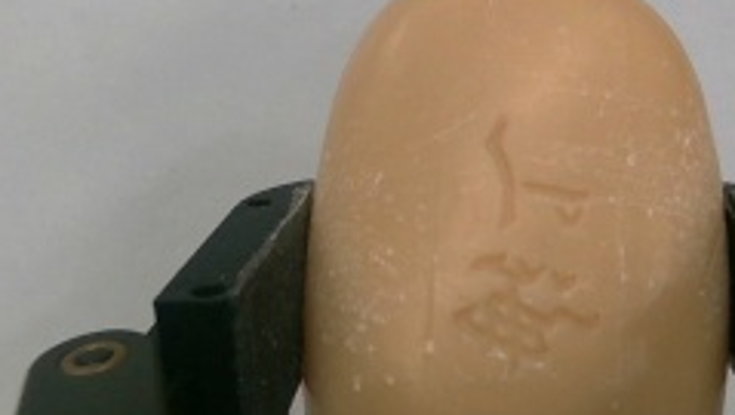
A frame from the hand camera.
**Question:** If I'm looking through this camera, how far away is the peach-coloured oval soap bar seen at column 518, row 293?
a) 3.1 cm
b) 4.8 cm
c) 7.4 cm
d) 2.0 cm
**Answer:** c

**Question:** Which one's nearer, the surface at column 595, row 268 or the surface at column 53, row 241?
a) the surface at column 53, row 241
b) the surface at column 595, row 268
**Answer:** b

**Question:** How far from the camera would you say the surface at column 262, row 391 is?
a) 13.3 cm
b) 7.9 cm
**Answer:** b

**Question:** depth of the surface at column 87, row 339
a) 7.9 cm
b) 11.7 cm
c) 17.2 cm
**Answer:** a

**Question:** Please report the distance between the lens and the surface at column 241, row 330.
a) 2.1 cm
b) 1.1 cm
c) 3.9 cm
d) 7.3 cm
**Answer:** d

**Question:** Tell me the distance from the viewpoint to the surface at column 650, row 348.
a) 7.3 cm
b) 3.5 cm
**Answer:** a

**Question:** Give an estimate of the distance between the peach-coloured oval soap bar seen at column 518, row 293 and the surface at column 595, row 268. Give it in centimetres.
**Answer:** 0.9 cm

